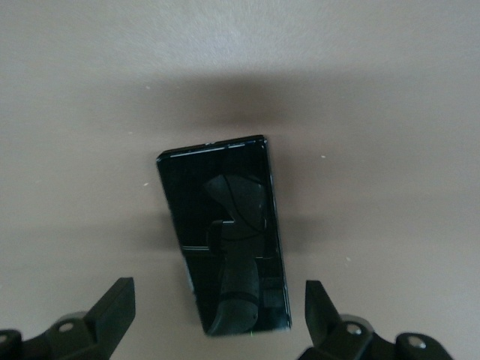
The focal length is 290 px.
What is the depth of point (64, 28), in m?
0.159
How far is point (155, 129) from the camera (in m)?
0.180
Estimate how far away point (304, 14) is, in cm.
15.7
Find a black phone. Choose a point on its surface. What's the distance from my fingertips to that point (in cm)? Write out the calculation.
Where the fingertips would meet: at (222, 286), depth: about 16.4 cm
Black phone: at (217, 184), depth: about 18.5 cm
Ahead = object depth - fingertip depth = 18.5 - 16.4 = 2.1 cm
Right of the fingertips: about -0.4 cm
Down from the fingertips: about -5.8 cm
Straight-line distance = sqrt(ahead^2 + right^2 + down^2) = sqrt(2.1^2 + (-0.4)^2 + (-5.8)^2) = 6.2 cm
